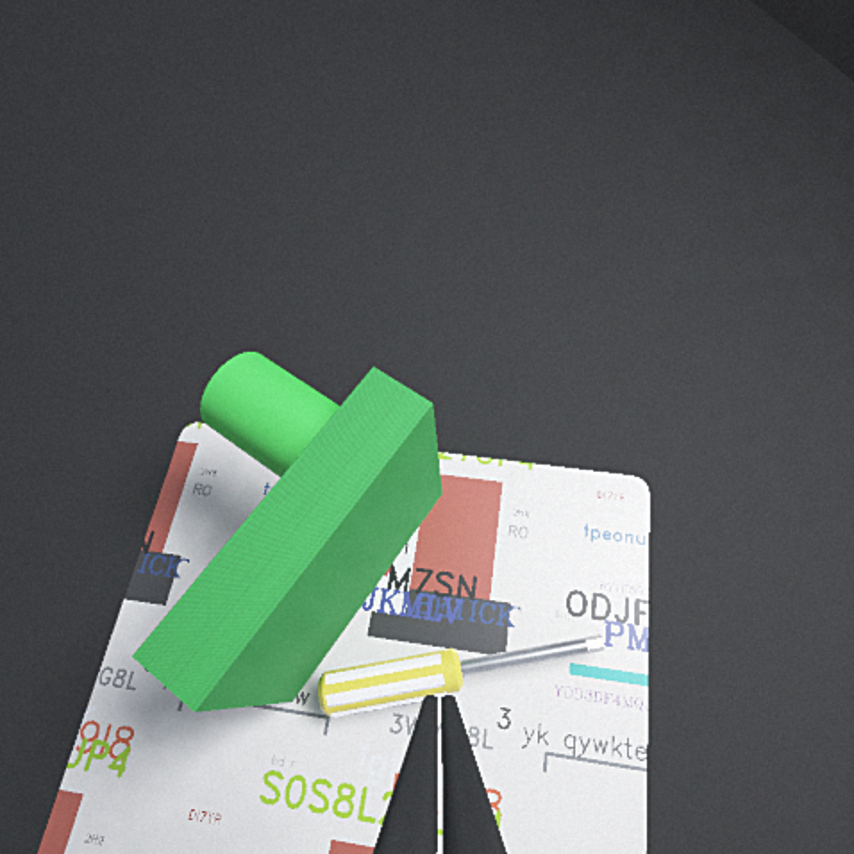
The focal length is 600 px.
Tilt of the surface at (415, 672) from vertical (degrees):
82 deg
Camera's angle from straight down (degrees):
24 deg
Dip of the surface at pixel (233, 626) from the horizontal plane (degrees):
0 deg
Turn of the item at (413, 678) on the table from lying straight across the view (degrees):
9 deg
